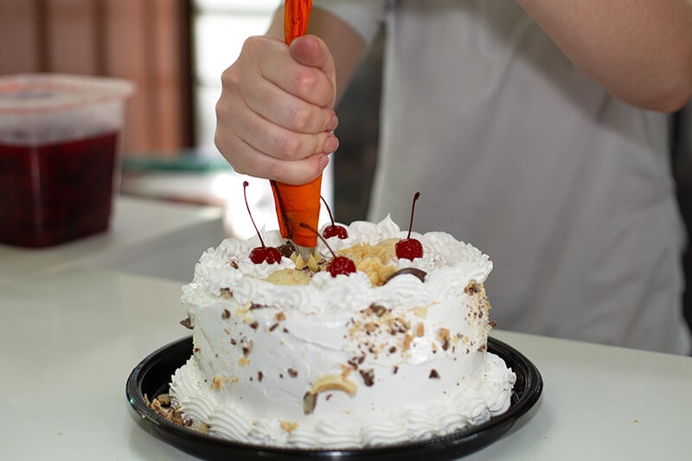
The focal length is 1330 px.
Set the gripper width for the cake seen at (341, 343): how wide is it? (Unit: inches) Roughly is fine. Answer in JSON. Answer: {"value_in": 7}
